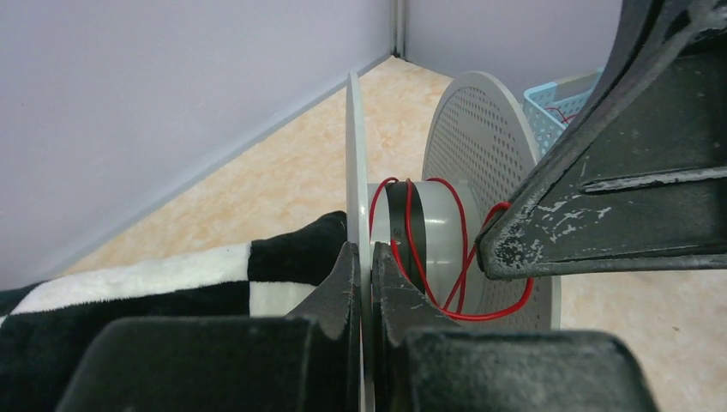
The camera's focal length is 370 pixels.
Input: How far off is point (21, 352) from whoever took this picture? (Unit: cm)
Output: 21.5 cm
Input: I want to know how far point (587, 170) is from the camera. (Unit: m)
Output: 0.103 m
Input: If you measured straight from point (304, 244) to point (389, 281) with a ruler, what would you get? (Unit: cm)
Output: 23.6 cm
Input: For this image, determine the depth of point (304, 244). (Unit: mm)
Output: 330 mm
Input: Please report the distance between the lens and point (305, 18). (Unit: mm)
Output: 638 mm
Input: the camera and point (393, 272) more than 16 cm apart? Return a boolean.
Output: false
